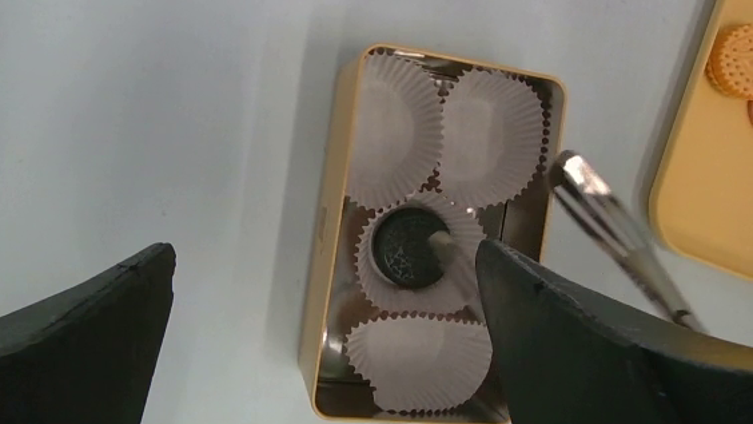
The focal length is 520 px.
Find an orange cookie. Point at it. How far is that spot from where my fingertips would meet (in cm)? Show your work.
Where the fingertips would meet: pixel (323, 253), depth ≈ 14.9 cm
Orange cookie: pixel (730, 60), depth ≈ 33.4 cm
Ahead = object depth − fingertip depth = 33.4 − 14.9 = 18.5 cm
Right of the fingertips ≈ 26.1 cm
Down from the fingertips ≈ -10.2 cm
Total distance = √(ahead² + right² + down²) = √(18.5² + 26.1² + (-10.2)²) = 33.6 cm
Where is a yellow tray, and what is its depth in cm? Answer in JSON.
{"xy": [701, 199], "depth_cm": 35.0}
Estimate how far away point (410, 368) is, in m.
0.302
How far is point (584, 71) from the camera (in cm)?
33.1
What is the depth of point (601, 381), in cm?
8.2
